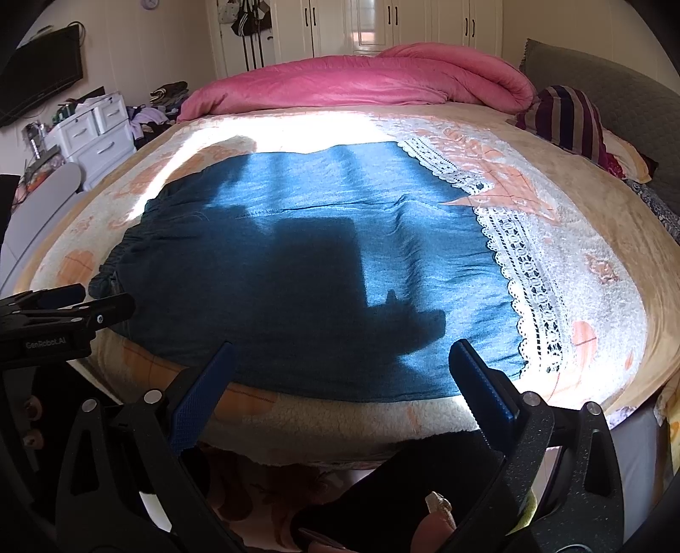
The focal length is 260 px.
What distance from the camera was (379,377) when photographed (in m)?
0.17

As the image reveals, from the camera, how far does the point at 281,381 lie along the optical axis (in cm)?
17.1

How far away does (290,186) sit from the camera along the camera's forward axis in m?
0.33

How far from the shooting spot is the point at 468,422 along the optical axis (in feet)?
0.54

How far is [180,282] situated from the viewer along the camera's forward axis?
0.22 meters

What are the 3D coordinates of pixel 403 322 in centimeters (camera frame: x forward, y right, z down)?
(18.9, 4.7, 3.8)

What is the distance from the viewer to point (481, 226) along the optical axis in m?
0.25

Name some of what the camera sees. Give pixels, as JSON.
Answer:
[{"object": "lace hem", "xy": [527, 272]}]

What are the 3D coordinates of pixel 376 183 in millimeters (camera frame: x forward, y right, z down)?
(331, 47, -116)

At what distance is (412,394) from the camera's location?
164 millimetres

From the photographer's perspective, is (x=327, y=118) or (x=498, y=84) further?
(x=498, y=84)

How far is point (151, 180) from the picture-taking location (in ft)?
1.40

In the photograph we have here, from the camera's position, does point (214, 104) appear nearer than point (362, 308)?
No

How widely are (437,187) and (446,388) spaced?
0.858 feet

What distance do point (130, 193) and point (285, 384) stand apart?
529 mm

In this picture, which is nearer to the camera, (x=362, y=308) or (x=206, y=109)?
(x=362, y=308)

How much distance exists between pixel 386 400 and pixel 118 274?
0.29 metres

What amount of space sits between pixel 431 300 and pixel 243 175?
0.32 meters
